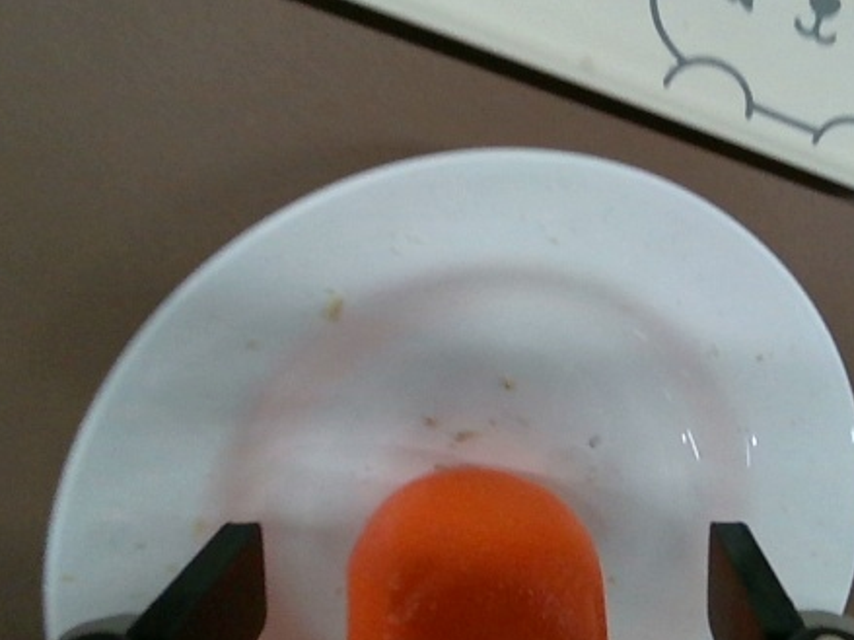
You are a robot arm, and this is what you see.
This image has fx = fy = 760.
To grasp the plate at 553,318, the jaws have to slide right.
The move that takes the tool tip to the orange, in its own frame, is 0.2 inches left, 0.6 inches down and 0.5 inches forward.
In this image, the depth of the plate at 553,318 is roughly 8.7 inches.
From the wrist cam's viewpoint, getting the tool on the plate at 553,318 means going up.
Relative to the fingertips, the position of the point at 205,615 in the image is lower.
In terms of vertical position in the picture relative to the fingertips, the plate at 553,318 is further up.
